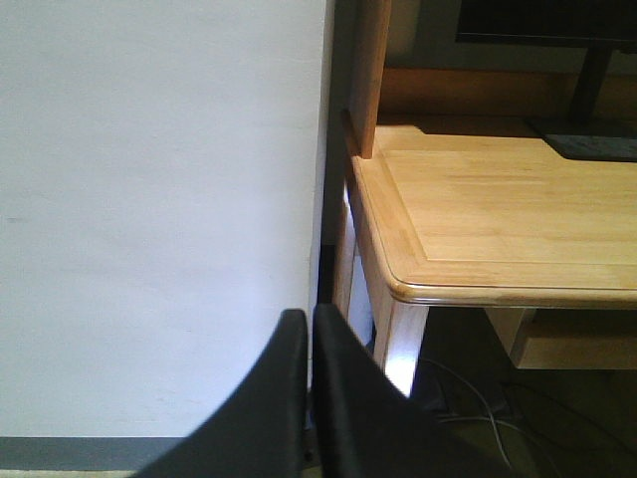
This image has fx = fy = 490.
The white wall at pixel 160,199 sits 0.74 m from the camera.
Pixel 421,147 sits 0.76 m from the camera.
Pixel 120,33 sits 0.61 m from the camera.
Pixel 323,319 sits 0.11 m from the camera.
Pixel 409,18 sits 0.84 m from the camera.
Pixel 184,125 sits 0.68 m from the camera.
